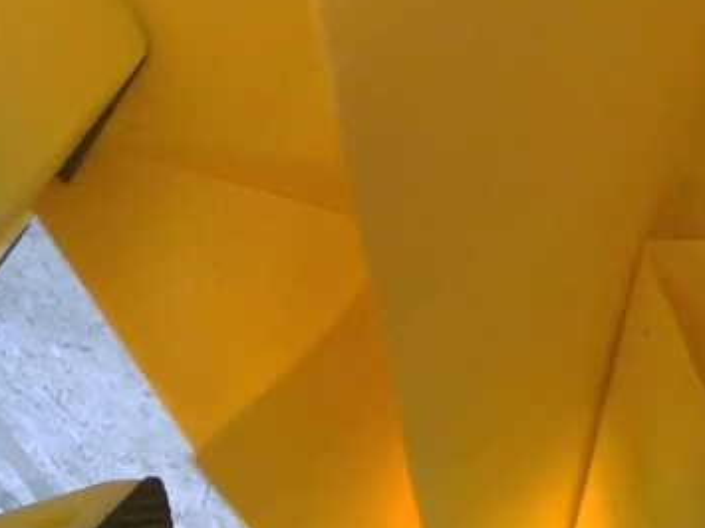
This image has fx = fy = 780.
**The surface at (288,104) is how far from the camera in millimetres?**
97 mm

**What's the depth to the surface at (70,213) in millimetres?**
103 mm

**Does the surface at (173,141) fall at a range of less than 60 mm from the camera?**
no

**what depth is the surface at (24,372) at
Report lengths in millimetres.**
200 mm

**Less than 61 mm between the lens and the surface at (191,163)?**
no

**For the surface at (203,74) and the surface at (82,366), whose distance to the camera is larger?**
the surface at (82,366)

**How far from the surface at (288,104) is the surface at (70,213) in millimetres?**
32 mm

